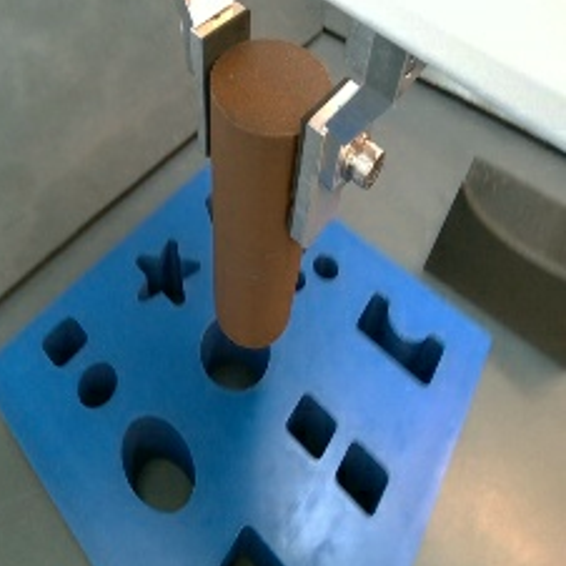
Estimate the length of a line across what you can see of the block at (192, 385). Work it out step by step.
True size: about 24.3 cm
Edges: (34, 323), (439, 483)
Apparent size = sqrt((439 - 34)^2 + (483 - 323)^2) = 435 px
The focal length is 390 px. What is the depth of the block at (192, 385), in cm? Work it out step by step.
Distance from the camera = focal length * true size / apparent size = 390 * 24.3 / 435 = 21.8 cm
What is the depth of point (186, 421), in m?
0.215
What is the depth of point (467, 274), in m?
0.318
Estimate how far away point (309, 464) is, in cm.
20.5
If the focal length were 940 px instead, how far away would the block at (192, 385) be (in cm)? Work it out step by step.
Distance from the camera = focal length * true size / apparent size = 940 * 24.3 / 435 = 52.5 cm
